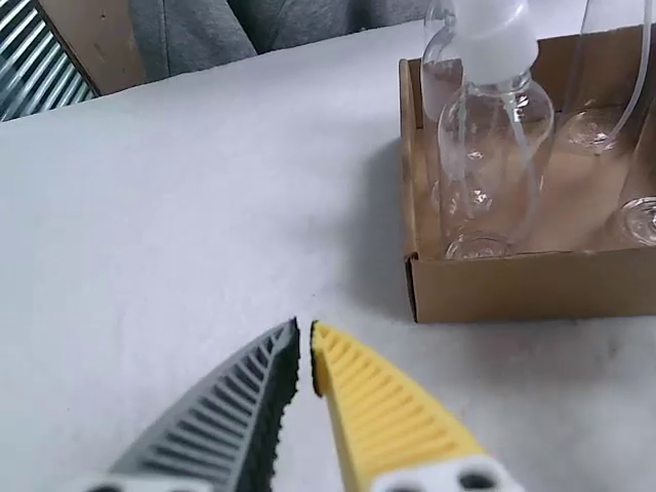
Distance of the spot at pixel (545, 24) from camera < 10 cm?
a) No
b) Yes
a)
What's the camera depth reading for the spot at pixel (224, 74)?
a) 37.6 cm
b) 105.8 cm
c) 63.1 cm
a)
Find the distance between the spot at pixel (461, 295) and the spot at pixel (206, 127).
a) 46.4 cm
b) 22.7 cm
b)
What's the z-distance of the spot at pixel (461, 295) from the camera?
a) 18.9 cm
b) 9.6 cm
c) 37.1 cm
a)
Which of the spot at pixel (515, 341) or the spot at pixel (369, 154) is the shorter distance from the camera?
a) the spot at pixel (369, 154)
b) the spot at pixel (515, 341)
b)
